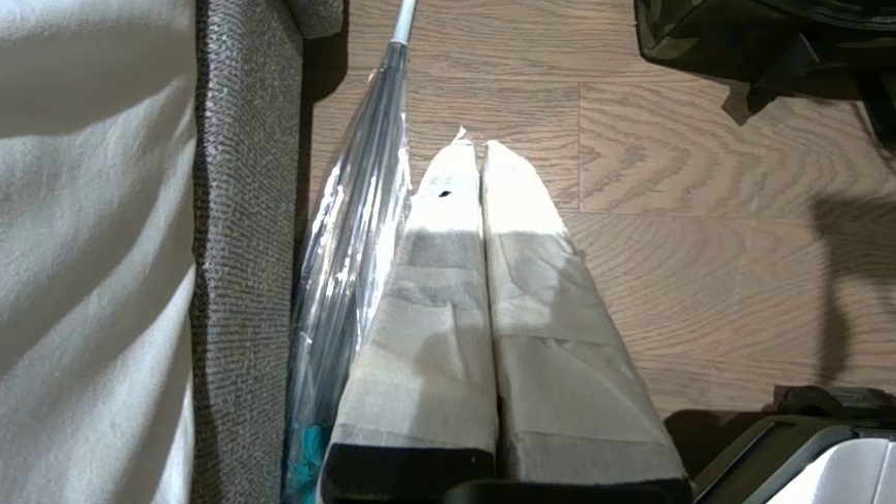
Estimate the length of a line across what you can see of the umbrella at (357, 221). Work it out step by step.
True size ≈ 43.2 cm
Endpoints: (281, 496), (408, 39)
Size in the image = sqrt((408 - 281)^2 + (496 - 39)^2) = 474 px
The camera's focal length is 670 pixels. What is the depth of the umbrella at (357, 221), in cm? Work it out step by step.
Depth = focal length * true size / size in the image = 670 * 43.2 / 474 = 61.1 cm
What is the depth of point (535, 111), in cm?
66.7
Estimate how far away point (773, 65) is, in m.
0.61
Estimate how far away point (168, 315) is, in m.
0.29
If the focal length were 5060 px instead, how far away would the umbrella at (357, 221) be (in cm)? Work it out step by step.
Depth = focal length * true size / size in the image = 5060 * 43.2 / 474 = 461.2 cm
